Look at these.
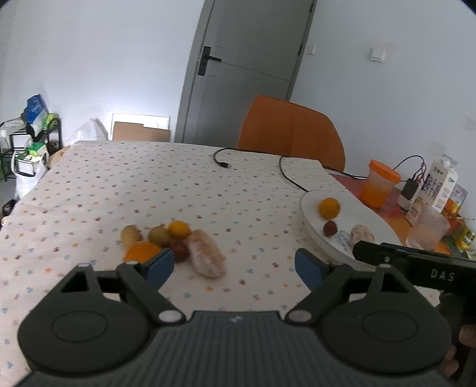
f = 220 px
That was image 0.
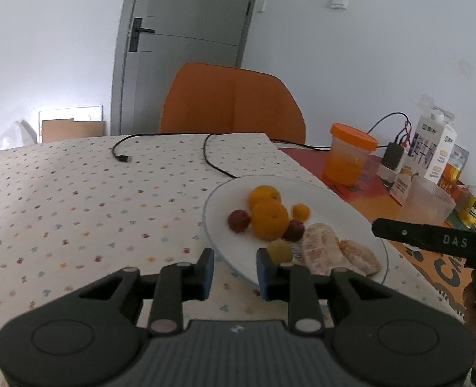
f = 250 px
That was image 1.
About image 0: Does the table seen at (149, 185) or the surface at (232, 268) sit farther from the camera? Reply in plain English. Of the table seen at (149, 185) and the surface at (232, 268), the more remote from the camera is the table seen at (149, 185).
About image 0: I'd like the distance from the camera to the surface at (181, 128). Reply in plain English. The distance from the camera to the surface at (181, 128) comes out to 1621 millimetres.
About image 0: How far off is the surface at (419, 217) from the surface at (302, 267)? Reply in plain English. The 3D distance between the surface at (302, 267) and the surface at (419, 217) comes to 424 millimetres.
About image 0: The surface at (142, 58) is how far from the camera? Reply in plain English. The range from the camera to the surface at (142, 58) is 1247 millimetres.
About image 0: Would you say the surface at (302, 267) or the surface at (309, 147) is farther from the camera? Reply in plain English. Seen from the camera, of the surface at (302, 267) and the surface at (309, 147) the further one is the surface at (309, 147).
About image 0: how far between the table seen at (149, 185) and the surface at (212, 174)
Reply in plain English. The segment joining the table seen at (149, 185) and the surface at (212, 174) has a length of 129 millimetres.
